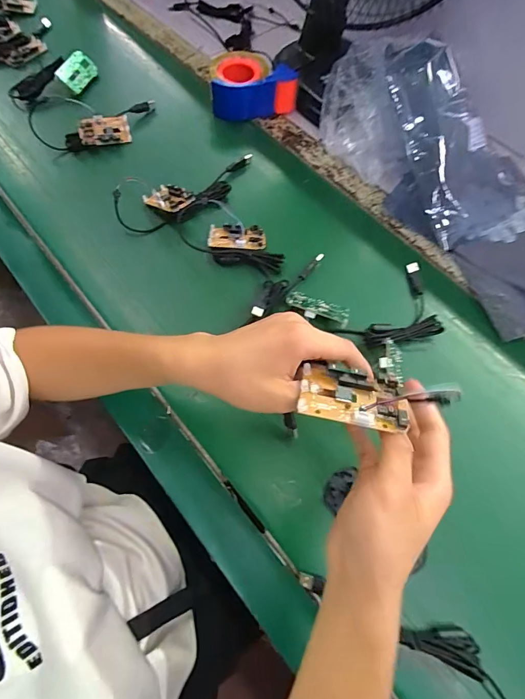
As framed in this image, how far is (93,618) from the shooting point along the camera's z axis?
37.2 centimetres

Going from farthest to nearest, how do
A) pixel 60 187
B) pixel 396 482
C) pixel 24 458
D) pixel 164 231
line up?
pixel 60 187 > pixel 164 231 > pixel 24 458 > pixel 396 482

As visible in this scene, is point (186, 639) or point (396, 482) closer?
point (396, 482)

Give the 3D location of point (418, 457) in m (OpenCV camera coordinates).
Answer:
(0.114, 0.079, 0.303)

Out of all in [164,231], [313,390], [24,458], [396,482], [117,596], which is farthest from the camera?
[164,231]

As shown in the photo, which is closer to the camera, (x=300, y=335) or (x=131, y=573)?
(x=300, y=335)

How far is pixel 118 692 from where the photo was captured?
1.131ft

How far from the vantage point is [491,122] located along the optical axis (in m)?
0.697

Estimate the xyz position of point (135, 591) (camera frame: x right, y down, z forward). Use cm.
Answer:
(-14.9, 27.6, 45.0)

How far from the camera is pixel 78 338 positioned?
36.5cm

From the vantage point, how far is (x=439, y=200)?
544 millimetres

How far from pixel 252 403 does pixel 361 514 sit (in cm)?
10.7

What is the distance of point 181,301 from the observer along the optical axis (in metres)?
0.575

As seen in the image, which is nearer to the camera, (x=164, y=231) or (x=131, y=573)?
(x=131, y=573)

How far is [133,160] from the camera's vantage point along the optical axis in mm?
641

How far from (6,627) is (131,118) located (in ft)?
2.315

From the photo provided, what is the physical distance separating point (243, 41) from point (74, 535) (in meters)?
0.908

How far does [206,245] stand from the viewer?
20.95 inches

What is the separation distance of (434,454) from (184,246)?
407 mm

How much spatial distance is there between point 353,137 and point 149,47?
52.4 cm

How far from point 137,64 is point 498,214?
2.492 ft

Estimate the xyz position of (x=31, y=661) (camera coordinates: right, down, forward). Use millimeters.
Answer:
(-159, 210, 263)

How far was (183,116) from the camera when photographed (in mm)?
667
